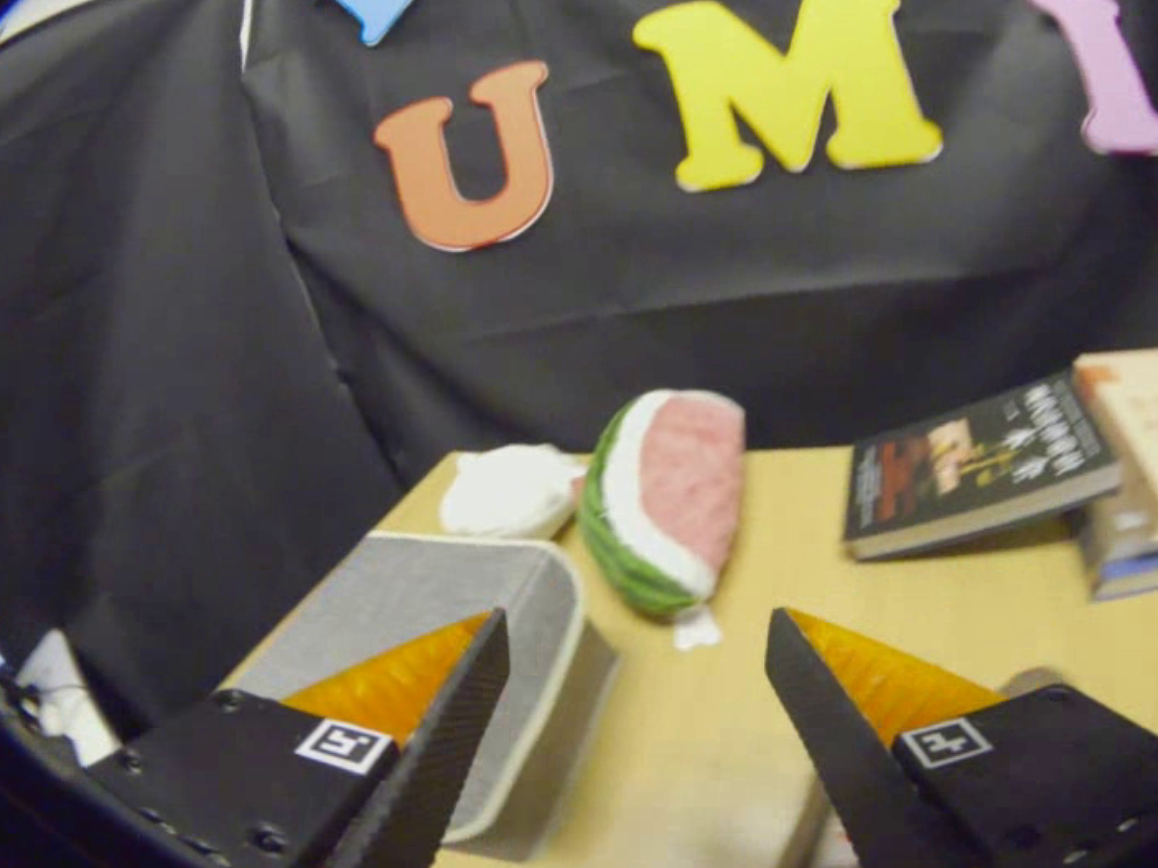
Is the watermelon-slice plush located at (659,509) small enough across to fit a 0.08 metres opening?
no
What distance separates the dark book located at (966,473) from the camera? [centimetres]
around 42.2 centimetres
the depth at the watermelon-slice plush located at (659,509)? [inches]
around 17.1 inches
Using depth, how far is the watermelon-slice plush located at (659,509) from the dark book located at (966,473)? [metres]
around 0.283 metres
